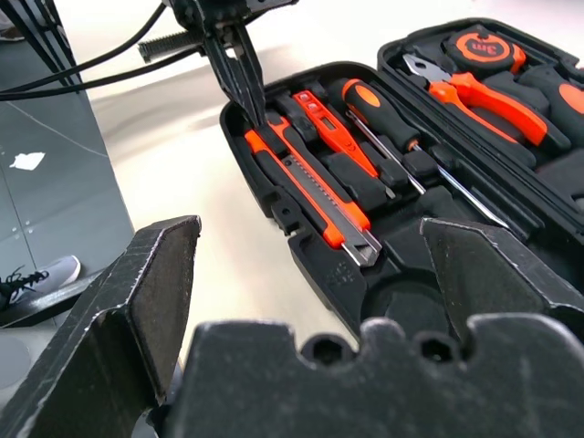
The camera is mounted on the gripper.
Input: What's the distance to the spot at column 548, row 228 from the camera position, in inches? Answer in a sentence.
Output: In camera coordinates, the spot at column 548, row 228 has a depth of 8.1 in.
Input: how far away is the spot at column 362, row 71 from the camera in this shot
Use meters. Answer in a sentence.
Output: Relative to the camera, the spot at column 362, row 71 sits at a depth of 0.304 m.
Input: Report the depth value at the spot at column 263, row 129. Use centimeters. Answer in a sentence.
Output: From where the picture was taken, the spot at column 263, row 129 is about 26.8 cm away.
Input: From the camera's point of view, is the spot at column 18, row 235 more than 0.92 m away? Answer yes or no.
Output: yes
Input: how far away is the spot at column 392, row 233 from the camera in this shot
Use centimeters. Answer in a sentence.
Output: The spot at column 392, row 233 lies at roughly 21.6 cm from the camera.
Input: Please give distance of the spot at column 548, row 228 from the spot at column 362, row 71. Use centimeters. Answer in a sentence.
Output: Going straight from the spot at column 548, row 228 to the spot at column 362, row 71 covers 18.4 cm.
